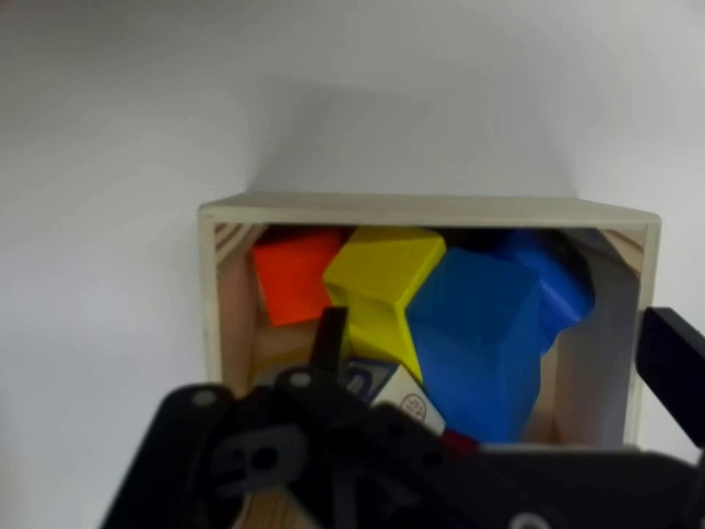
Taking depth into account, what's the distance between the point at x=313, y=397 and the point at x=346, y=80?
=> Around 13.2 centimetres.
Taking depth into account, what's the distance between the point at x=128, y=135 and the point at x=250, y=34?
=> Around 5.9 centimetres.
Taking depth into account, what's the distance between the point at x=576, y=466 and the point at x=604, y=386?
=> Around 10.7 centimetres.
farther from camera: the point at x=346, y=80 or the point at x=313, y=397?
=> The point at x=346, y=80.
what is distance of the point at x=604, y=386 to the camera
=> Around 18.3 centimetres.
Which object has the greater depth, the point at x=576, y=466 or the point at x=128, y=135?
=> The point at x=128, y=135.
